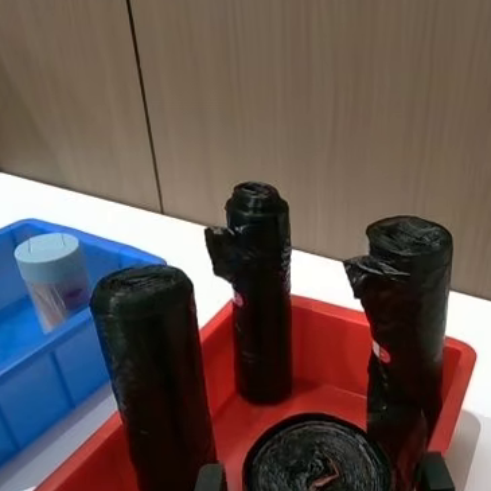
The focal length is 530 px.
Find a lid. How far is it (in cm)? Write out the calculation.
Location: (50, 258)
Edge pixels: (19, 266), (81, 250)
Size in the image = √((81 − 19)² + (266 − 250)²) = 64 px
Actual size ≈ 4.7 cm
Depth = focal length × actual size ÷ size in the image = 530 × 4.7 ÷ 64 = 38.9 cm
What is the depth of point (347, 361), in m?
0.392
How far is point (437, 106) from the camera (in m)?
0.454
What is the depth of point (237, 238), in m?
0.321
